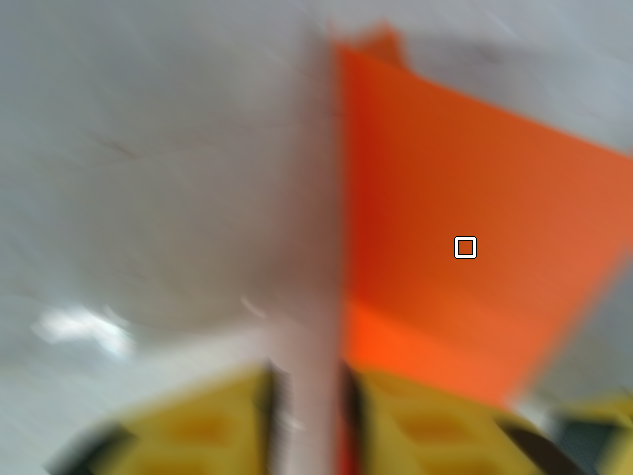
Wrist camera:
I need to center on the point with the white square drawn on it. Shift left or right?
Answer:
right
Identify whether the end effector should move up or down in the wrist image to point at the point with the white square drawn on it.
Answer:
up
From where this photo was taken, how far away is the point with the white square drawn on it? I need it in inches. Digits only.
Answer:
4.7
